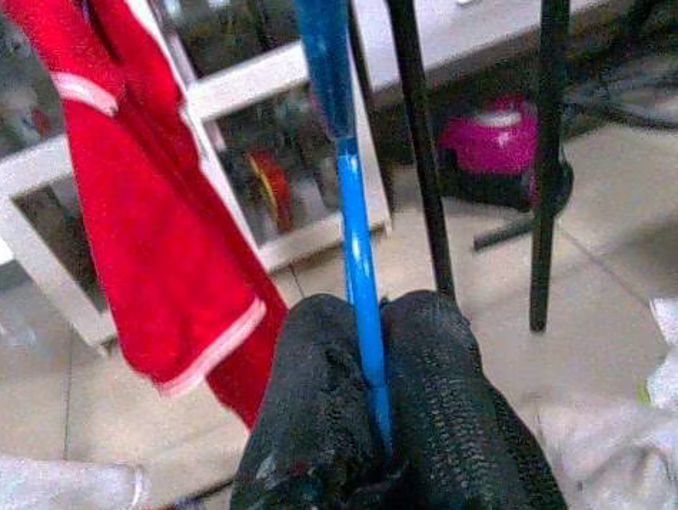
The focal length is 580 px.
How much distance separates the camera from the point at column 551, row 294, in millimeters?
1069 mm
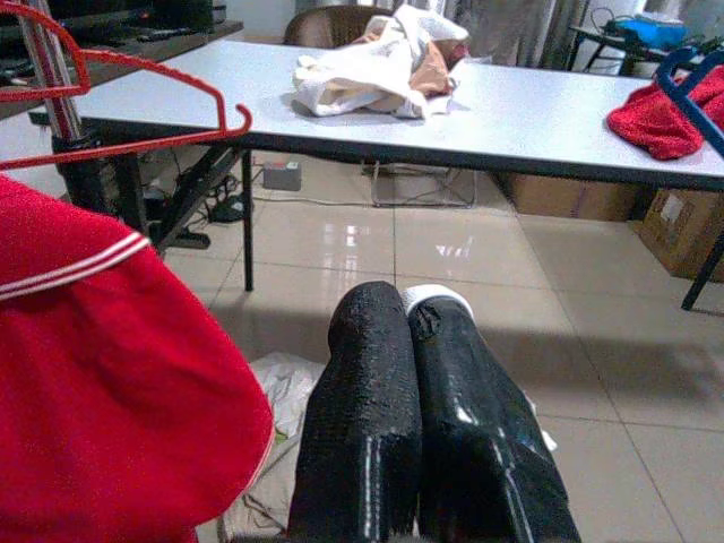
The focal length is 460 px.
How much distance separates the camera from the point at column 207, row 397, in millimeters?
229 mm
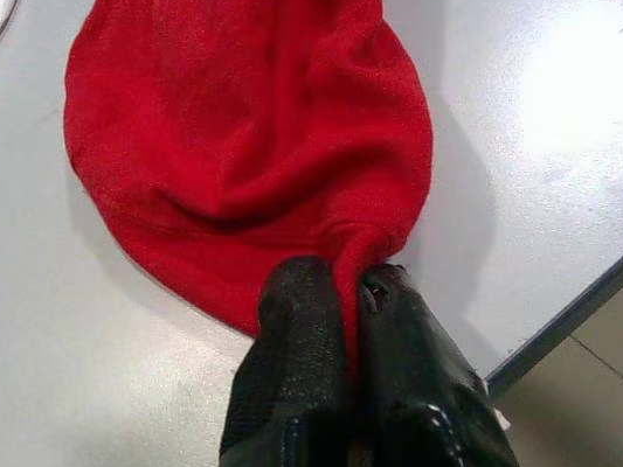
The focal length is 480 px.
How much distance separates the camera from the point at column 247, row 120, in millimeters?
121 mm
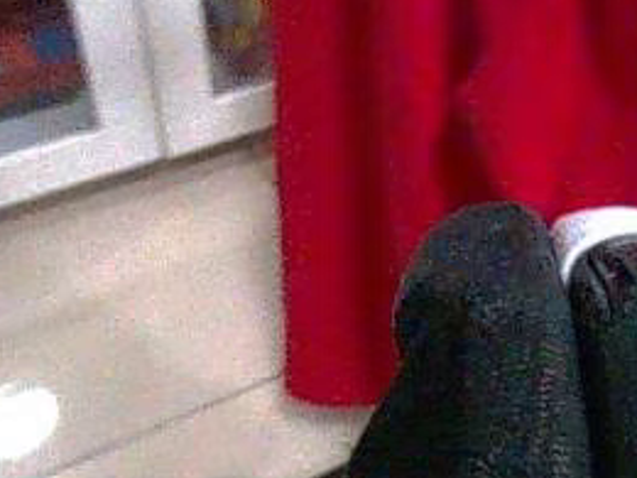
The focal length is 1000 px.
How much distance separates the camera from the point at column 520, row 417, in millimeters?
62 mm
